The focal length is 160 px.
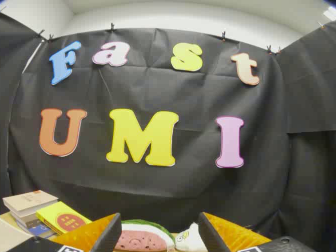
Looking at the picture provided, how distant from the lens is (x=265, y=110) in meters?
0.847

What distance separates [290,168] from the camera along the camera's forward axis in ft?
2.446

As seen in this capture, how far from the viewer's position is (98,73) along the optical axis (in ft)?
2.768

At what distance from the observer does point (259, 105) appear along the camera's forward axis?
32.96 inches

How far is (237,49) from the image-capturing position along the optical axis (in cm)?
92.9

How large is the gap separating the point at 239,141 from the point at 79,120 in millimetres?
877

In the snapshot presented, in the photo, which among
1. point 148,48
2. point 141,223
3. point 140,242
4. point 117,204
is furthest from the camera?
point 148,48

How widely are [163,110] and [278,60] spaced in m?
1.007

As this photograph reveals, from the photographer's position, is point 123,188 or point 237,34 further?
point 237,34

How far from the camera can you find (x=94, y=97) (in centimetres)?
82.1

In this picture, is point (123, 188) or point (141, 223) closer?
point (141, 223)

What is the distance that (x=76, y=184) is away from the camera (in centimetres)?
70.3

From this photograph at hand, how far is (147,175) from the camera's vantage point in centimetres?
75.0

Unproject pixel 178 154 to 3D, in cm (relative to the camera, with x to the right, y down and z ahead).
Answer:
(4.9, 15.7, 78.2)

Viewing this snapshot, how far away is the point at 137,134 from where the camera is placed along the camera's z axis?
0.787 meters

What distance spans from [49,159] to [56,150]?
82 millimetres

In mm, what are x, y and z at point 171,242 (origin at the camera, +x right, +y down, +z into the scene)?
(17, 479, 437)

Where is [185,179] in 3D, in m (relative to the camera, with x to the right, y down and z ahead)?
(0.087, 0.299, 0.748)

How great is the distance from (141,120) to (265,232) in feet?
3.720

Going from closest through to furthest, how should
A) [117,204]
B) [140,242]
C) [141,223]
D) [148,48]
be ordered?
1. [140,242]
2. [141,223]
3. [117,204]
4. [148,48]

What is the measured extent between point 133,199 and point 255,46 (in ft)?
4.644

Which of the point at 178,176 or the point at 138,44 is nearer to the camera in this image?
the point at 178,176

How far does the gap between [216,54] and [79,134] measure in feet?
3.236
